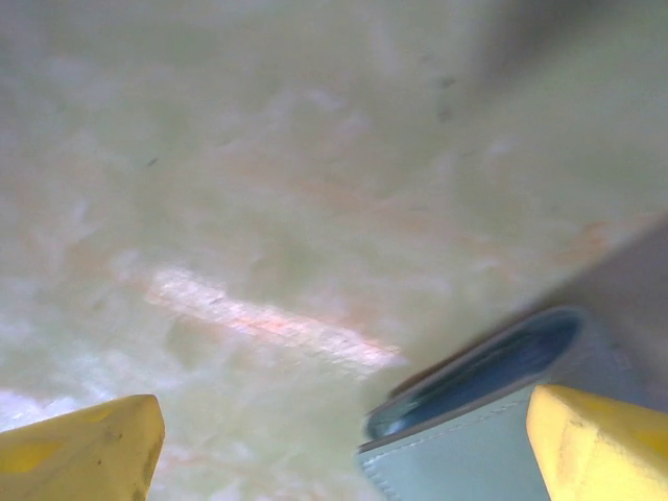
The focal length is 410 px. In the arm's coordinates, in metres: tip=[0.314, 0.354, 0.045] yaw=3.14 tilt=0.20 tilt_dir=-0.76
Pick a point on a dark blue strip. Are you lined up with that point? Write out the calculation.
Dark blue strip: at (491, 365)
Spot straight below the gripper: (358, 341)
Offset right in the picture ≈ 0.039 m
Offset up in the picture ≈ -0.005 m
Picture right, in the arm's axes = (cos(yaw), sin(yaw)) = (cos(3.14), sin(3.14)) = (-1.000, 0.002)
Picture up, in the arm's axes = (-sin(yaw), cos(yaw)) = (-0.002, -1.000)
Move = offset right × picture right + offset up × picture up = 0.039 × (-1.000, 0.002) + (-0.005) × (-0.002, -1.000) = (-0.039, 0.005) m
New position = tip + move = (0.314, 0.354) + (-0.039, 0.005) = (0.275, 0.359) m
Distance to move = √((-0.039)² + 0.005²) = 0.039 m
Lined up (within 0.02 m)? 0.039 ≥ 0.02, so no
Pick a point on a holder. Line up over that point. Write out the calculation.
Holder: at (470, 450)
Spot straight below the gripper: (358, 341)
Offset right in the picture ≈ 0.033 m
Offset up in the picture ≈ -0.027 m
Picture right, in the arm's axes = (cos(yaw), sin(yaw)) = (cos(3.14), sin(3.14)) = (-1.000, 0.002)
Picture up, in the arm's axes = (-sin(yaw), cos(yaw)) = (-0.002, -1.000)
Move = offset right × picture right + offset up × picture up = 0.033 × (-1.000, 0.002) + (-0.027) × (-0.002, -1.000) = (-0.033, 0.027) m
New position = tip + move = (0.314, 0.354) + (-0.033, 0.027) = (0.281, 0.381) m
Distance to move = √((-0.033)² + 0.027²) = 0.043 m
Lined up before the move (within 0.02 m)? 0.043 ≥ 0.02, so no
